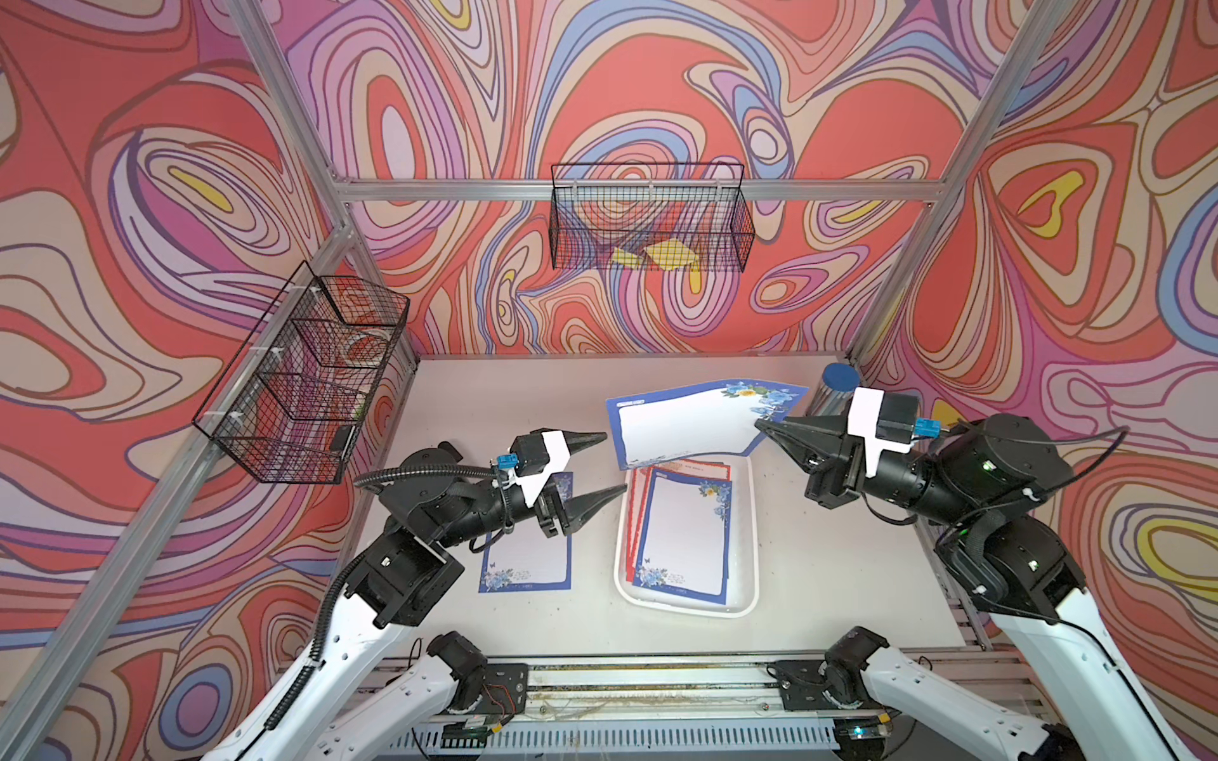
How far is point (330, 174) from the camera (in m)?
0.869
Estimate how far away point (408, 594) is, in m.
0.435
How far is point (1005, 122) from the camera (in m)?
0.800
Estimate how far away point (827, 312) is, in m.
1.179
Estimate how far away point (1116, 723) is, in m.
0.369
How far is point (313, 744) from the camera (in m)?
0.419
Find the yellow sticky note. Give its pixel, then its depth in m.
(669, 253), 0.926 m
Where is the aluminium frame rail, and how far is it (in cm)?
(346, 189), 89.0 cm
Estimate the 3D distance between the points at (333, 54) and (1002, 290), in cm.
118.1
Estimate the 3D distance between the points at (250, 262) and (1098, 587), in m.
1.320
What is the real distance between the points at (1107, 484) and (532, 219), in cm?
103.8
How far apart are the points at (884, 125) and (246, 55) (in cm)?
106.5
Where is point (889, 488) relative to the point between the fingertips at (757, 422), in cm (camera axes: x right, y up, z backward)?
10.9, -6.0, 4.5
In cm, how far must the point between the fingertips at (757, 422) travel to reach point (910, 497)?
15.6
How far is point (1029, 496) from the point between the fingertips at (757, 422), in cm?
21.6
